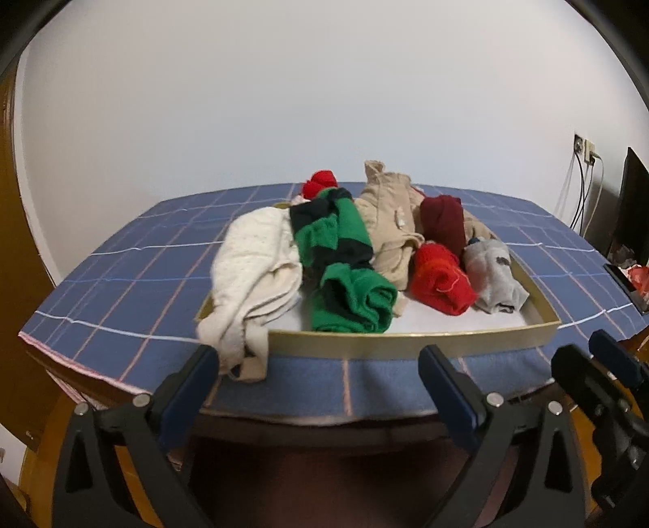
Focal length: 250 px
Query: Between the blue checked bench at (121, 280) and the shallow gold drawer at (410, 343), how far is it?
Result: Approx. 0.370 m
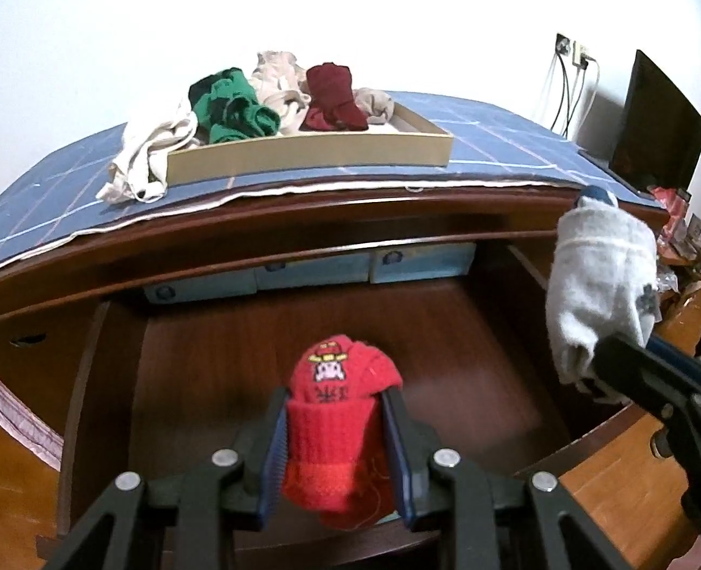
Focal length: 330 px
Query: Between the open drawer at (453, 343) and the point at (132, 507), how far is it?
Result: Approx. 0.332 m
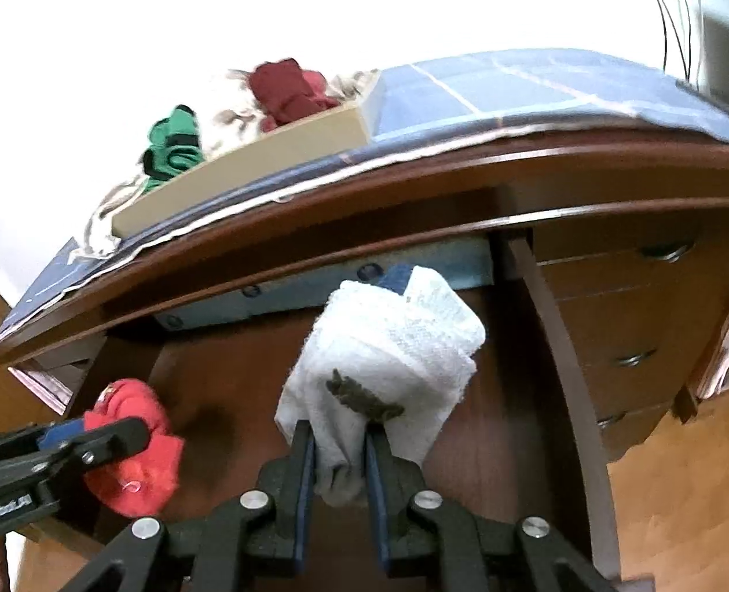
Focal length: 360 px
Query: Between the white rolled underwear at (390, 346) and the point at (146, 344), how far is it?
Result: Approx. 0.367 m
